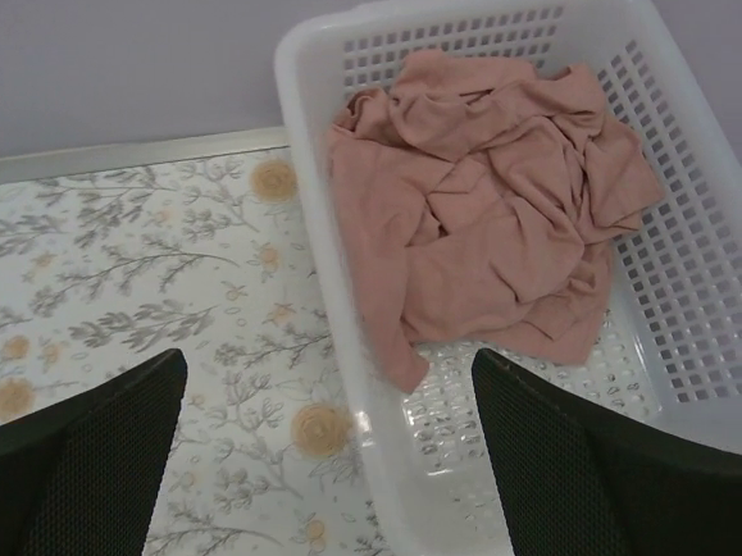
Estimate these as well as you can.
Input: To land on the white lattice basket at (663, 367), should the pink cloth at (487, 178) move up or down on screen?
Output: down
Input: Would the pink cloth at (487, 178) be to the right of the fingers in this picture?
Output: yes
Input: Horizontally in the frame, is the white lattice basket at (663, 367) to the right or left of the hand?
Output: right
Input: moving the gripper 50cm forward: do the fingertips end up past the pink cloth at (487, 178)?
Output: yes
